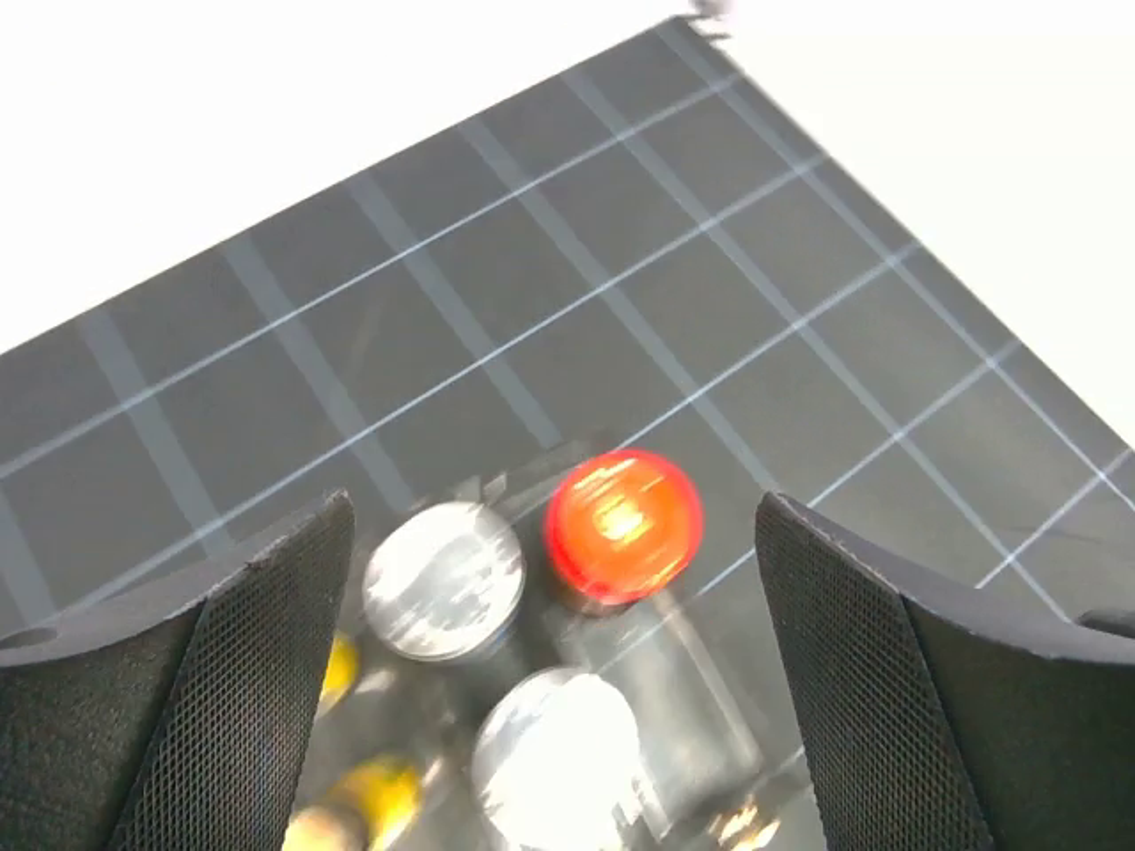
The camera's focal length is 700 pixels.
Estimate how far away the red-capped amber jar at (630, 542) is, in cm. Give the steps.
True span ≈ 6.6 cm
Edges: (589, 460), (654, 590)
Span in the image = √((654 - 589)² + (590 - 460)²) = 145 px
Distance from the camera = focal length × true span / span in the image = 700 × 6.6 / 145 = 31.9 cm
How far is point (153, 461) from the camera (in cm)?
45.0
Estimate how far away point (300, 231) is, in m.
0.52
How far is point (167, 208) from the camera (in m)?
0.49
